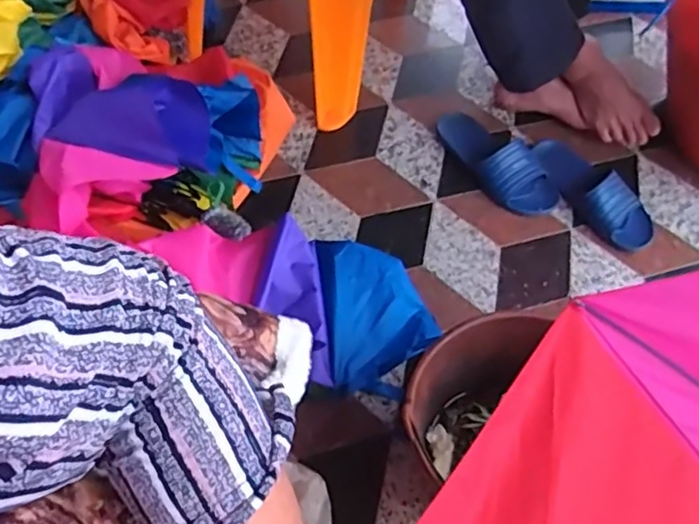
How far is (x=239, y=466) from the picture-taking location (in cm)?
27.8

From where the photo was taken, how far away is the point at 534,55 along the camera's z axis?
949mm

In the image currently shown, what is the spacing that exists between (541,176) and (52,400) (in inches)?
39.12

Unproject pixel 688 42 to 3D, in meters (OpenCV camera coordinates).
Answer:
(0.602, -0.389, 1.066)

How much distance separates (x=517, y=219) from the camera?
104.2cm

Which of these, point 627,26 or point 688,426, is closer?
point 688,426

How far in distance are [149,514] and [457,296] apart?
0.75 m

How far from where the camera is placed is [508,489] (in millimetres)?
365

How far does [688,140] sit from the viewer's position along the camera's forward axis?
110.5 cm

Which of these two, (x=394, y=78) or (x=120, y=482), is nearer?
(x=120, y=482)

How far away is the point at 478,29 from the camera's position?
931 millimetres

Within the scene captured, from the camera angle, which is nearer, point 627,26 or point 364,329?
point 364,329

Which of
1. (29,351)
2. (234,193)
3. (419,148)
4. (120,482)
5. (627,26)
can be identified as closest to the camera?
(29,351)

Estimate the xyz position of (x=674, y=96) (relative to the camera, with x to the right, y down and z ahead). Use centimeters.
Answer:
(59.8, -30.4, 110.6)

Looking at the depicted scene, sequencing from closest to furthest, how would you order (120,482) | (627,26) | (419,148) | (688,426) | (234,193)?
(120,482)
(688,426)
(234,193)
(419,148)
(627,26)

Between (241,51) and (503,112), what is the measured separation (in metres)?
0.54

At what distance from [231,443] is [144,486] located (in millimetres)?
42

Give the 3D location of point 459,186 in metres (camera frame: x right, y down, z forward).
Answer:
(0.198, -0.136, 1.079)

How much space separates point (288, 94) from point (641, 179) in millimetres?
675

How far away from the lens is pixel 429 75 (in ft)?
4.00

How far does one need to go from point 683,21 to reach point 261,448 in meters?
1.12

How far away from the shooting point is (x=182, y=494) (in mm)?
270

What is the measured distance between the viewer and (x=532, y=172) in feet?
3.47
